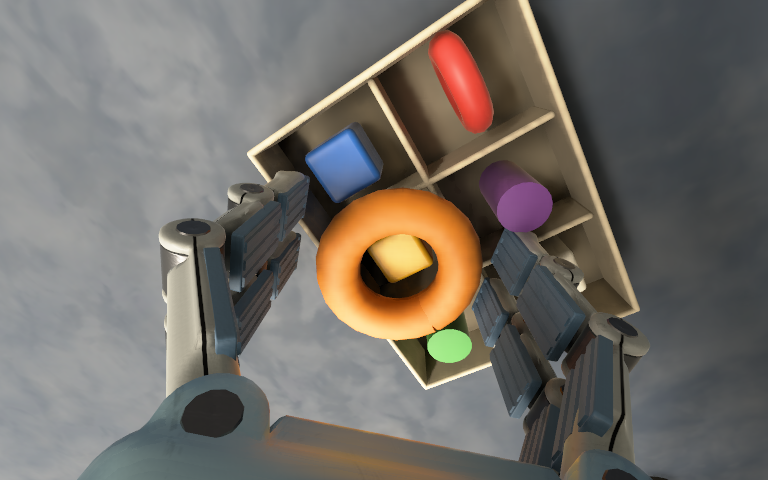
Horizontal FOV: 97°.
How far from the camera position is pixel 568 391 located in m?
0.089

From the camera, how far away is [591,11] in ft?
0.468

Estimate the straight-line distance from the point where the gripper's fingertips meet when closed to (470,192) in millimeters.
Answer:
59

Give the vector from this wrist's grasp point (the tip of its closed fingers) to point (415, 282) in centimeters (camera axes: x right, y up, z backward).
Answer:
(1.2, -1.4, -3.8)

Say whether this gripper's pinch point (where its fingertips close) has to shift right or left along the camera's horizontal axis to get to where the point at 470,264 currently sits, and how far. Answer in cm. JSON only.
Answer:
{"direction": "right", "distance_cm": 3.2}

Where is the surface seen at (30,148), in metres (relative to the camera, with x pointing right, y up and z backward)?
(-0.188, 0.049, -0.182)

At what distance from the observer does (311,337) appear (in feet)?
0.752

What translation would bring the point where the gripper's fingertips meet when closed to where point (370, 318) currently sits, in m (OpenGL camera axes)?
(-0.011, -0.027, -0.007)

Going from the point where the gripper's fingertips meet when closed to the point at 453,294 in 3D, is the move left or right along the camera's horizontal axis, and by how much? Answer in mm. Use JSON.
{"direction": "right", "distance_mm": 26}

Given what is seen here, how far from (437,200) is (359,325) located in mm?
67

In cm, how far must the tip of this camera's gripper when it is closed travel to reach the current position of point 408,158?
5.5

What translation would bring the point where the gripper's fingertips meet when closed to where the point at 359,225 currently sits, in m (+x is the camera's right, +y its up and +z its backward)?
(-0.015, 0.015, 0.011)

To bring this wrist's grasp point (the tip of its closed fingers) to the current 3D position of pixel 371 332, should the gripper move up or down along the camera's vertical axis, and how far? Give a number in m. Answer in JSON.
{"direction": "down", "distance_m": 0.034}

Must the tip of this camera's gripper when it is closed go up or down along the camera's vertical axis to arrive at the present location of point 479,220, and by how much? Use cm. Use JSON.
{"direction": "up", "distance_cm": 1.9}

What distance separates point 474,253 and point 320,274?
0.219 feet

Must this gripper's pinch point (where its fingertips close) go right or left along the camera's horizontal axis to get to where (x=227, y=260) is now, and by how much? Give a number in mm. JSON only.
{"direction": "left", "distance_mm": 52}

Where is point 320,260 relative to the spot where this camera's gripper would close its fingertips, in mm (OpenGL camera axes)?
(-32, 0, 2)

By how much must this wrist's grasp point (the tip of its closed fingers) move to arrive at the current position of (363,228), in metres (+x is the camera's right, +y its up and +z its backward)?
(-0.013, 0.013, 0.011)

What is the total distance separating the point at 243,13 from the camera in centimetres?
15.0

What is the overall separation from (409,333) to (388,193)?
0.218 ft
